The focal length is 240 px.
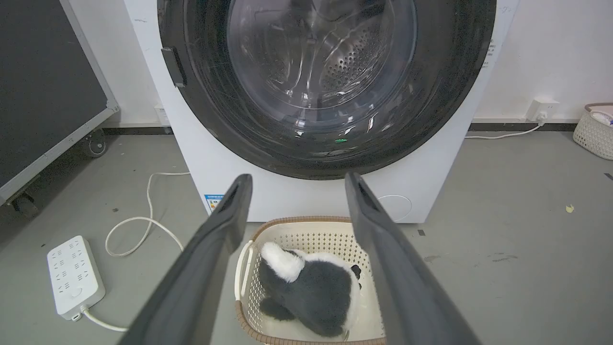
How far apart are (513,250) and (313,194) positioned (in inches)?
22.01

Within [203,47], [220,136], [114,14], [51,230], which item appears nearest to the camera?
[203,47]

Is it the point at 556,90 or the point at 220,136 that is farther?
the point at 556,90

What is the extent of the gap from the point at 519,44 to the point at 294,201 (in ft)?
3.323

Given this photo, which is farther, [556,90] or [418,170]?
[556,90]

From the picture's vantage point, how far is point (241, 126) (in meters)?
0.442

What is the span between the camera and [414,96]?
1.263ft

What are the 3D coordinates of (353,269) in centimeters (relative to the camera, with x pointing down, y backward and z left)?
(20.7, -47.3, -9.9)

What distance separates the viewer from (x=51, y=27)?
0.759 metres

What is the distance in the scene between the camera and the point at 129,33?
87.8 centimetres

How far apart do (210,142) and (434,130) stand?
438 mm

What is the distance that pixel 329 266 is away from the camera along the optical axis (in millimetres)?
460

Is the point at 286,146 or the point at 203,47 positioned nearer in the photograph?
the point at 203,47

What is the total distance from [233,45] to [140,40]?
0.152m

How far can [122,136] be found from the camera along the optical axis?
1.171m

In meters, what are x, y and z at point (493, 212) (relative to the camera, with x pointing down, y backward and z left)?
(0.143, -0.704, -0.580)

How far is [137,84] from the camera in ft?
3.319

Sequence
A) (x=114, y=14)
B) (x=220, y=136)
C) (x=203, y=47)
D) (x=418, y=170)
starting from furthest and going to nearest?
(x=114, y=14), (x=418, y=170), (x=220, y=136), (x=203, y=47)

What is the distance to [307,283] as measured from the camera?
443 mm

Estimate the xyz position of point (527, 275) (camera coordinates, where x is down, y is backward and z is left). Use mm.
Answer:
(269, -551, -553)

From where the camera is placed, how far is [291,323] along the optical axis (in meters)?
0.469

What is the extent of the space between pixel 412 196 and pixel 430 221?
17.5cm

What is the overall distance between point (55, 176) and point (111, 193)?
0.357 m
